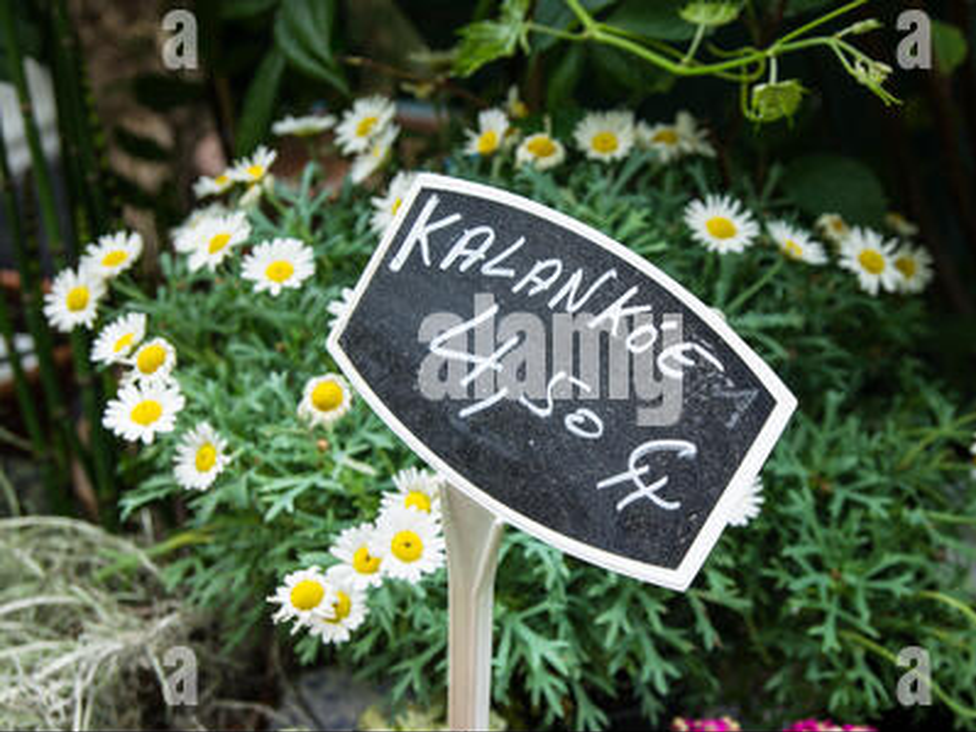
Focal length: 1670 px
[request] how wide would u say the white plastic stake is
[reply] 11 millimetres
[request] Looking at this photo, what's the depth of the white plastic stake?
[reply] 419 millimetres
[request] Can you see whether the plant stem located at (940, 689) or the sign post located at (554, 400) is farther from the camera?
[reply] The plant stem
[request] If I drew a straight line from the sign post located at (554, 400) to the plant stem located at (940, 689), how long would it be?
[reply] 189 millimetres
